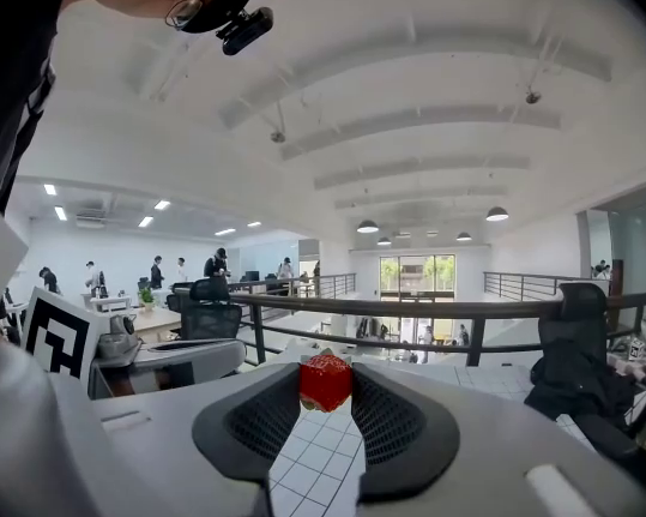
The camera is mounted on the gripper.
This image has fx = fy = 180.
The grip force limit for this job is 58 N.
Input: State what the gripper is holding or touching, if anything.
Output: The gripper is holding a small, bright red object between its fingertips.
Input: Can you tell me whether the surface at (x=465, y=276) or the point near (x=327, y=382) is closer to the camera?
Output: The point near (x=327, y=382)
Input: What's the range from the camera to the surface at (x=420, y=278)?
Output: ~19.3 feet
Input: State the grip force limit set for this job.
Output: The grip force limit is 58 N.
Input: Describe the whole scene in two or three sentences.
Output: The view is from an upper level of a bright, white open-plan office with an arched ceiling and hanging lamps. A dark railing runs across the view, with desks, office chairs and several people on the left and large windows at the far end. Two black gripper fingers are in the foreground, near a black-and-white square marker on the left.
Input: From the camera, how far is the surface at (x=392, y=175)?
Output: ~13.8 feet
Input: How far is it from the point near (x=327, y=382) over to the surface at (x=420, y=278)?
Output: ~22.2 feet
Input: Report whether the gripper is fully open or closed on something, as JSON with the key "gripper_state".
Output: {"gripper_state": "closed"}
